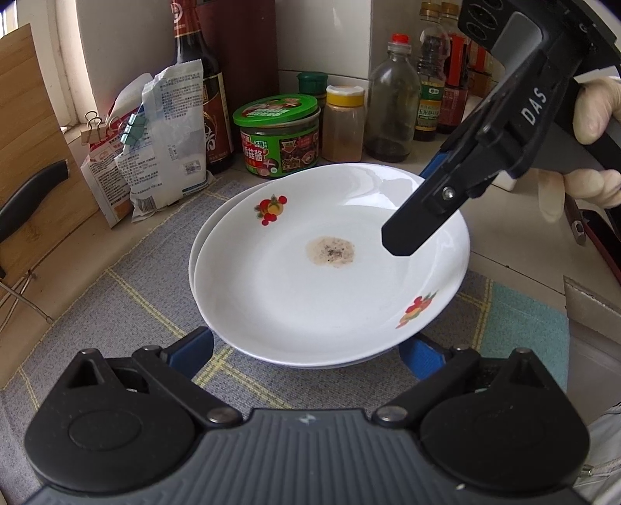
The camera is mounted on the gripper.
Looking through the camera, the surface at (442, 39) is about thirty centimetres away.
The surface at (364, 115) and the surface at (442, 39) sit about twenty centimetres from each other.
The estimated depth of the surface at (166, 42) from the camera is twenty-eight centimetres.
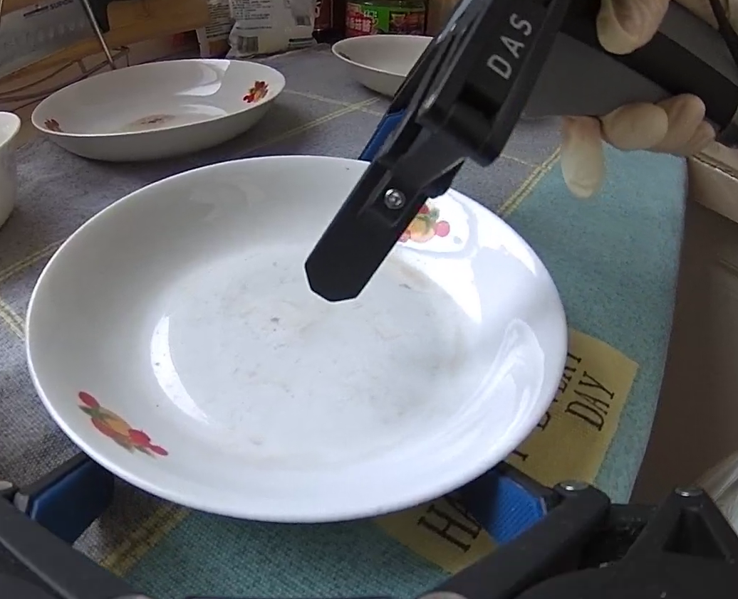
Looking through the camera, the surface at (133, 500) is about fourteen centimetres away.
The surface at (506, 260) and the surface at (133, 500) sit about fifteen centimetres from each other.
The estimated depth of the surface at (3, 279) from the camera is twenty-one centimetres.
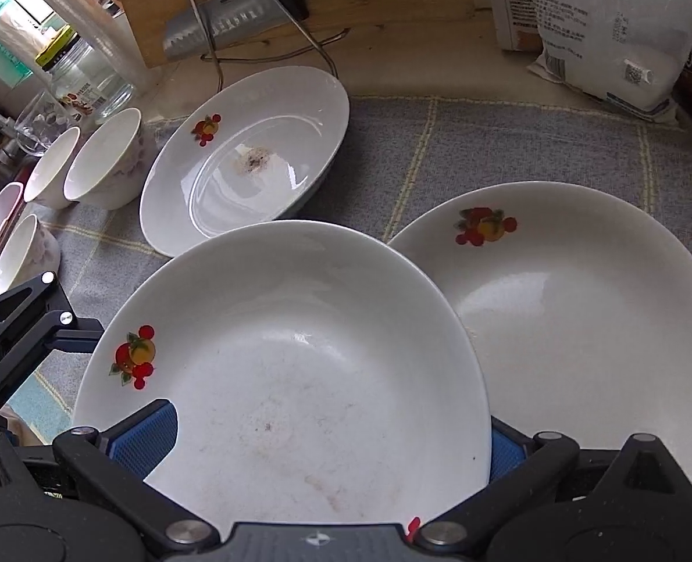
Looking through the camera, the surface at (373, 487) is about thirteen centimetres away.
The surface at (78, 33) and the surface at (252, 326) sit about fifty-two centimetres from each other.
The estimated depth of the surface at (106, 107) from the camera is fifty-one centimetres.
